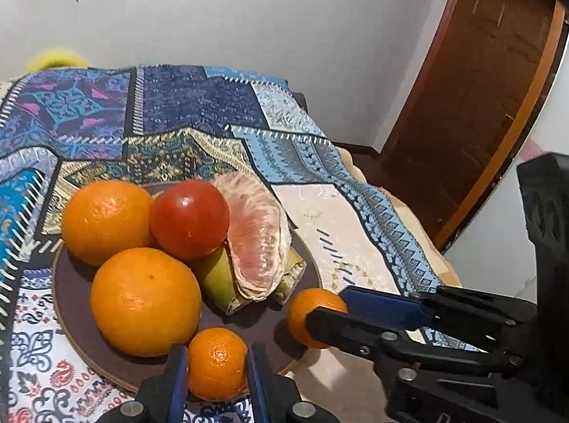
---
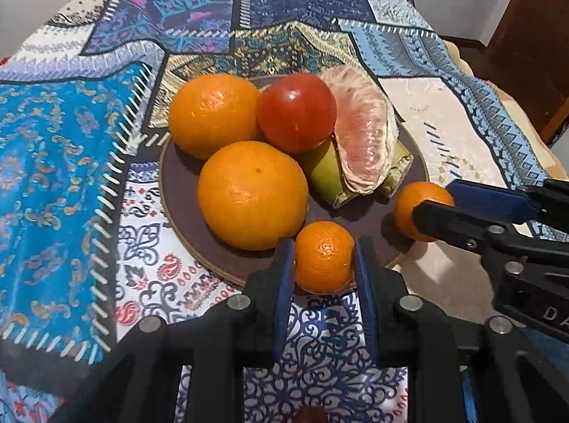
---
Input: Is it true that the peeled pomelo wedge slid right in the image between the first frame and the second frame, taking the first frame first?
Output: yes
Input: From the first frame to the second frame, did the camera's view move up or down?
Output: down
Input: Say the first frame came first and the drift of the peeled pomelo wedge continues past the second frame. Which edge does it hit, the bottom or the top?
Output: the top
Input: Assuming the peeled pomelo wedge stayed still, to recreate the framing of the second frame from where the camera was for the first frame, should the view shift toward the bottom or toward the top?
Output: toward the bottom
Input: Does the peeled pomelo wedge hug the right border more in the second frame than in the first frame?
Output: yes
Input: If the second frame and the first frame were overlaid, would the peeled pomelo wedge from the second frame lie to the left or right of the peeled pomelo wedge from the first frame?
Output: right
